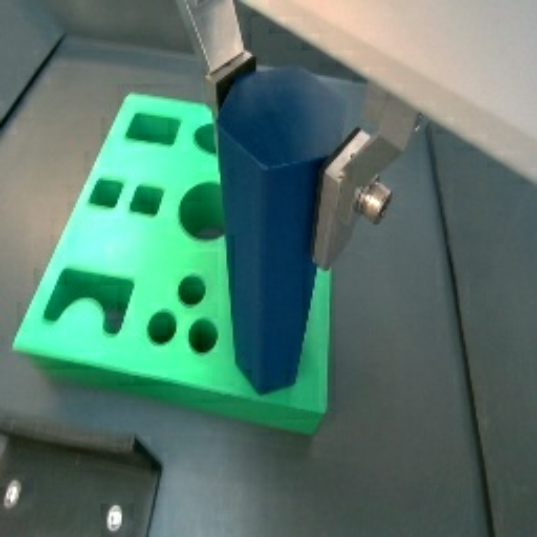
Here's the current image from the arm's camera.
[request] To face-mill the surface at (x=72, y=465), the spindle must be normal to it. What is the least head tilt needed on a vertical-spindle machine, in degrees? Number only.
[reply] 3
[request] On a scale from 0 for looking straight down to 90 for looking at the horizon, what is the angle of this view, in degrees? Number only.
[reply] 34
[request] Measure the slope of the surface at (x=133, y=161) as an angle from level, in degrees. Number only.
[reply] 0
